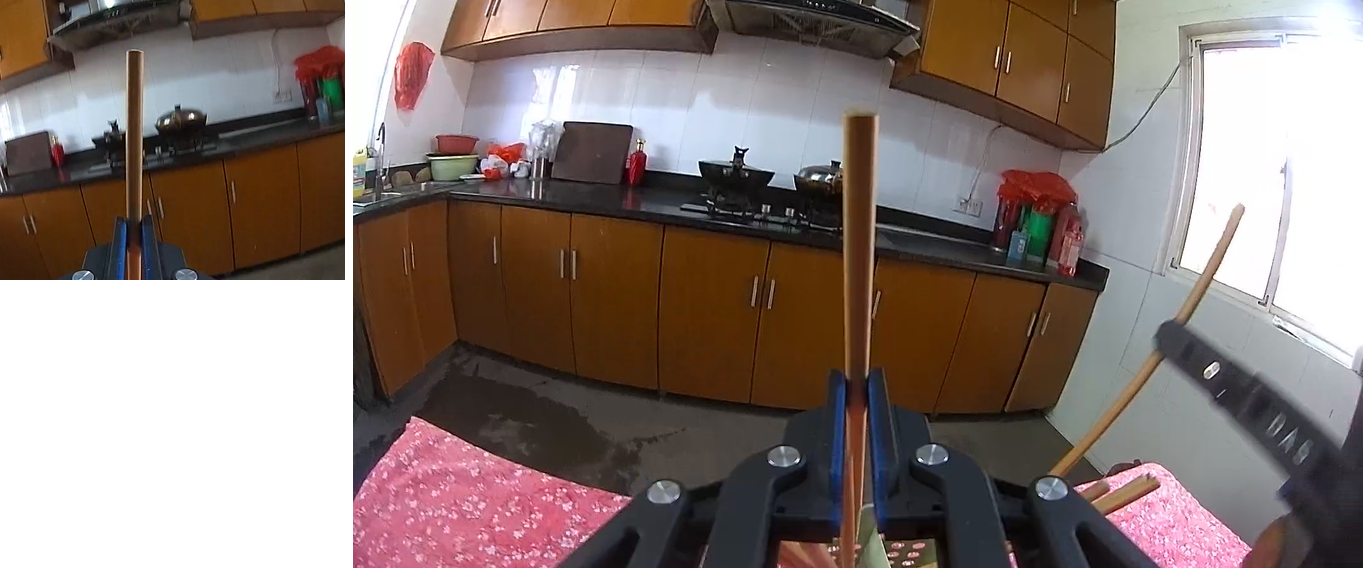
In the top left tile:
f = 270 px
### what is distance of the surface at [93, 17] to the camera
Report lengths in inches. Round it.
56 inches

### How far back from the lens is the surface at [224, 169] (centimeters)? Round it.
136 centimeters

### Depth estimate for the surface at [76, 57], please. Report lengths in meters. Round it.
1.89 meters

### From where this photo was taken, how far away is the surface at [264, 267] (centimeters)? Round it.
146 centimeters

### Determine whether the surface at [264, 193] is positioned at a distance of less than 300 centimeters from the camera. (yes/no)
yes

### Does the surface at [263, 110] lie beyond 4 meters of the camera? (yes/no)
no

